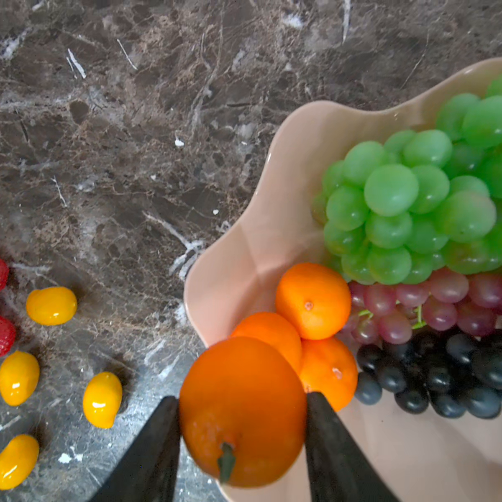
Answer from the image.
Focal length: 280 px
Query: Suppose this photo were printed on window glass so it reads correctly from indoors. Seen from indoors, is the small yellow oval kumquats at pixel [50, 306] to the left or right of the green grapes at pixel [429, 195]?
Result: left
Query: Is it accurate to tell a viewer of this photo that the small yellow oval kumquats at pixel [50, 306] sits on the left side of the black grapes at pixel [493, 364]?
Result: yes
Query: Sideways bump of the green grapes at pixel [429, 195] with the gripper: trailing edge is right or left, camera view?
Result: left
